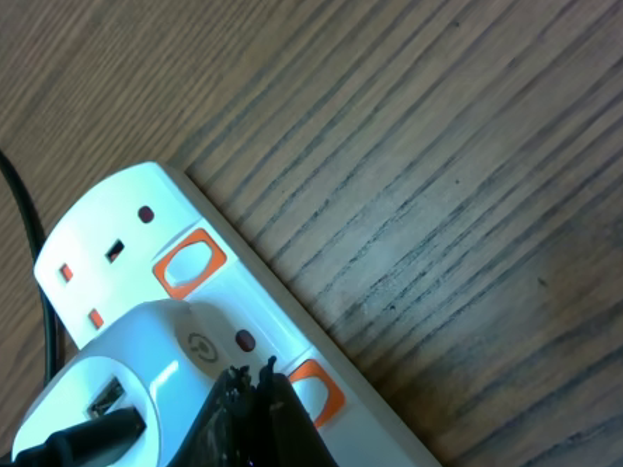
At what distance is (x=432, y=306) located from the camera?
0.462ft

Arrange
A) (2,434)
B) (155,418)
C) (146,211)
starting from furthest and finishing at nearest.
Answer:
(2,434), (146,211), (155,418)

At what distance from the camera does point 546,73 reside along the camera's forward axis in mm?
136

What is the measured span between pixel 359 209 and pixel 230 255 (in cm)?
4.4

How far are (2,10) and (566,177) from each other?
0.874ft

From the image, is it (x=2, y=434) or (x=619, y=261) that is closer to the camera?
(x=619, y=261)

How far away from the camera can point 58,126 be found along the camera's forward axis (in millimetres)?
198

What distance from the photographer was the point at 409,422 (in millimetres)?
140

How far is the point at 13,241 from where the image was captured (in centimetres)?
20.2

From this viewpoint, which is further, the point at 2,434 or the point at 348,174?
the point at 2,434

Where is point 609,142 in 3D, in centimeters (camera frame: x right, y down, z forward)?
(8.0, -2.5, 13.0)

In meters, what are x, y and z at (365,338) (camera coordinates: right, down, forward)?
(0.017, 0.033, 0.146)

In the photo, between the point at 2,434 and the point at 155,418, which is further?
the point at 2,434

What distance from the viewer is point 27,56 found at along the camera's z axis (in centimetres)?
20.9

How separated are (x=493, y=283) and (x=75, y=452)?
11.4cm

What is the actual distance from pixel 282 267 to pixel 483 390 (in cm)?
7.1

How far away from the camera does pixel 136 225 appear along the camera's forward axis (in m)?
0.148

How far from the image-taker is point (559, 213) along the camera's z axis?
13.3 centimetres

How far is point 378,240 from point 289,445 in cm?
9.2

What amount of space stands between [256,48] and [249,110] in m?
0.024

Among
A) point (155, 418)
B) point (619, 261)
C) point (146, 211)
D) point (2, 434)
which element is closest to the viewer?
point (155, 418)

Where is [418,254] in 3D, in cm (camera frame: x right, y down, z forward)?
(3.2, 0.6, 14.3)

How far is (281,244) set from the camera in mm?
158
